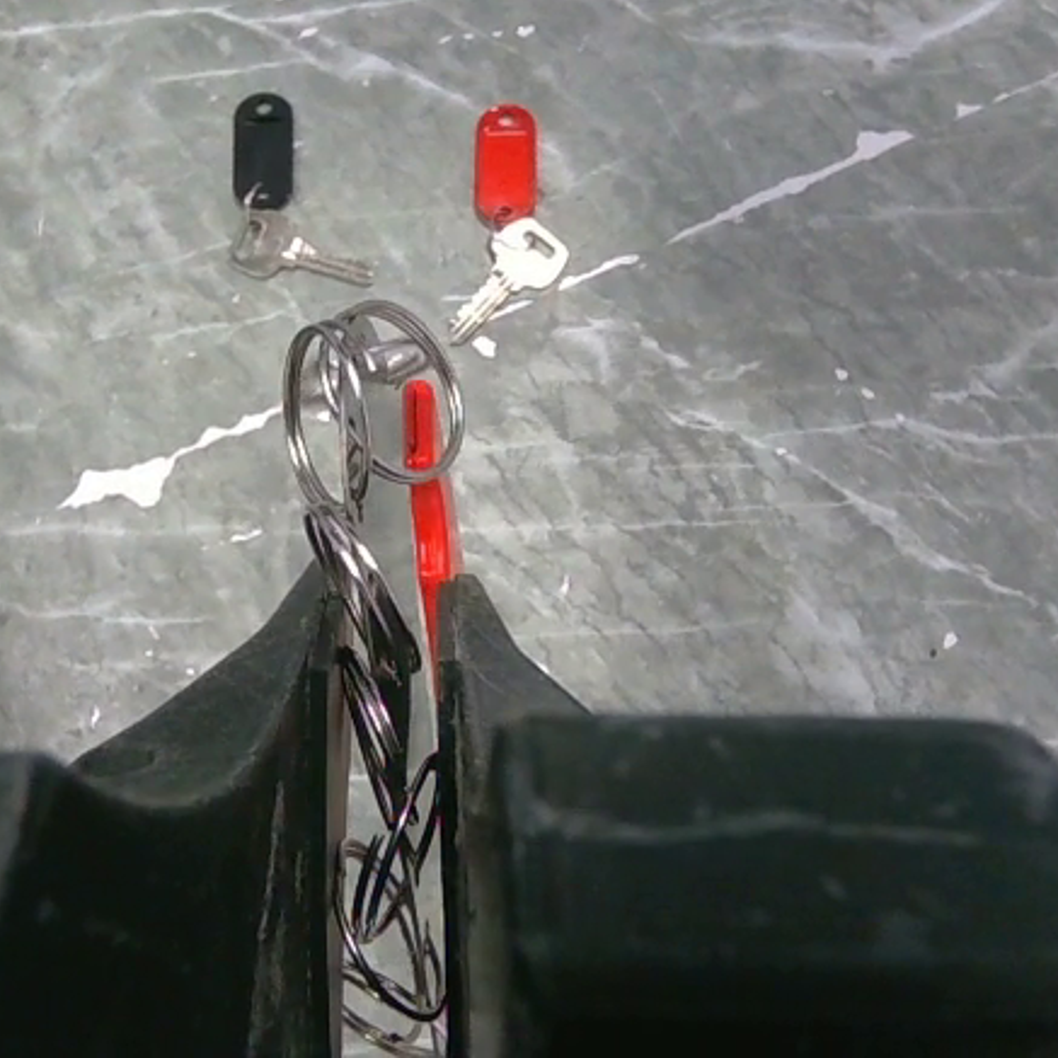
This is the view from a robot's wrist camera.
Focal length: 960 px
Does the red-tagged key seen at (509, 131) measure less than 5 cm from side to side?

yes

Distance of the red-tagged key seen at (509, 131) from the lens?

34.5 cm

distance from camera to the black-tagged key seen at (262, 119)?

35.0 cm

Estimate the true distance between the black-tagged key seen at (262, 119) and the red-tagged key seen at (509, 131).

9.1 cm

